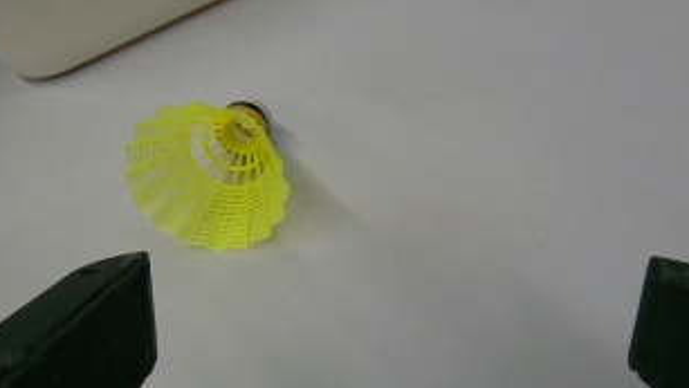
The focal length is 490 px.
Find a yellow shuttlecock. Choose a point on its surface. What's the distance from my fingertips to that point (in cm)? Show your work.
Where the fingertips would meet: pixel (381, 259), depth ≈ 11.2 cm
Yellow shuttlecock: pixel (205, 180), depth ≈ 22.2 cm
Forward = object depth − fingertip depth = 22.2 − 11.2 = 11.0 cm
Right of the fingertips ≈ -7.1 cm
Down from the fingertips ≈ -2.9 cm
Distance = √(forward² + right² + down²) = √(11.0² + (-7.1)² + (-2.9)²) = 13.4 cm
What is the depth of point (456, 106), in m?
0.252
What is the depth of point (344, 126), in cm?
25.4
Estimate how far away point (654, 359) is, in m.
0.082
